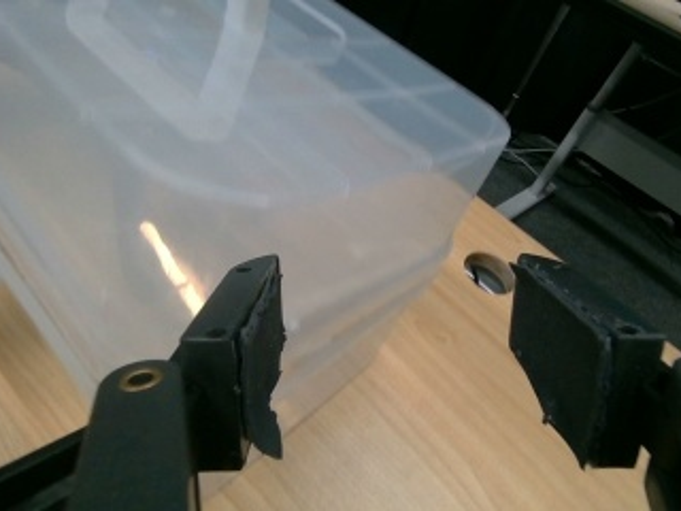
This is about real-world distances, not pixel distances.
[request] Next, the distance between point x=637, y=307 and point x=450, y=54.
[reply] ~1.162 meters
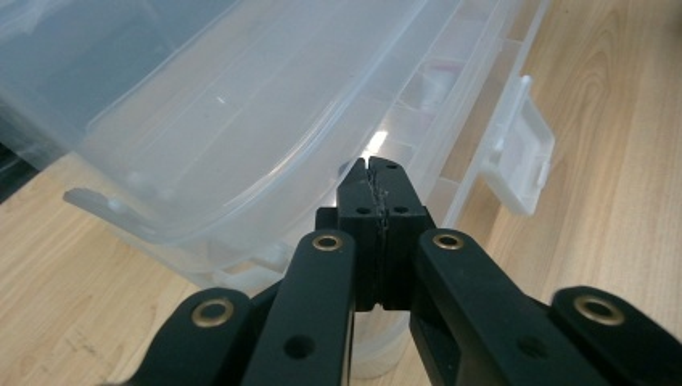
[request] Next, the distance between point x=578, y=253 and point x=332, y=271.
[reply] ~0.238 meters
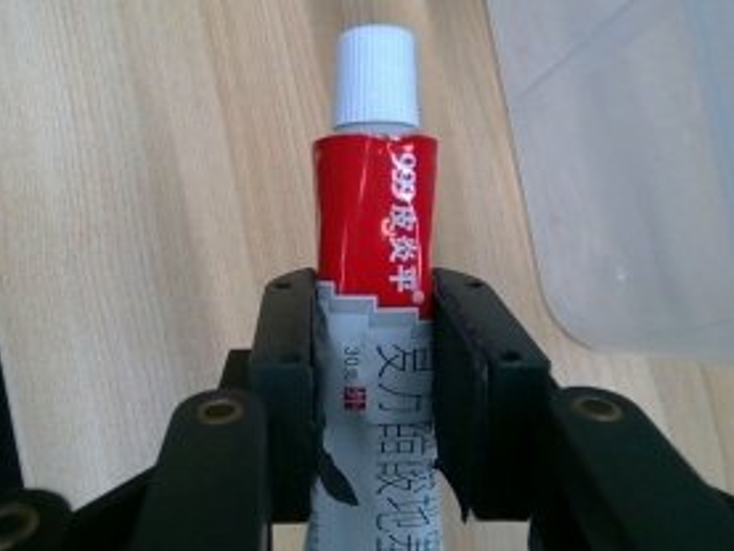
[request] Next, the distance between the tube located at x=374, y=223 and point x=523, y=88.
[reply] ~0.135 meters
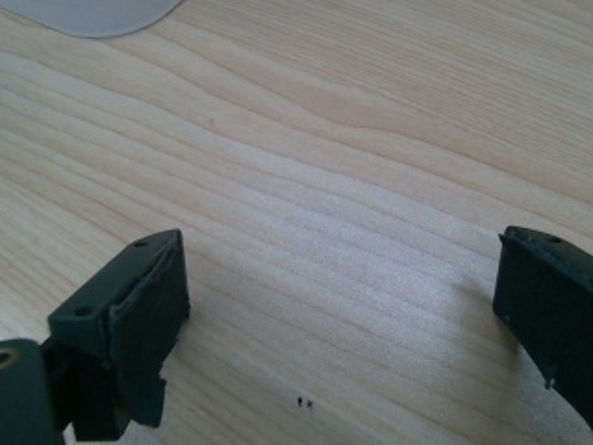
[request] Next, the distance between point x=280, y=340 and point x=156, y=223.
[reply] ~0.048 meters
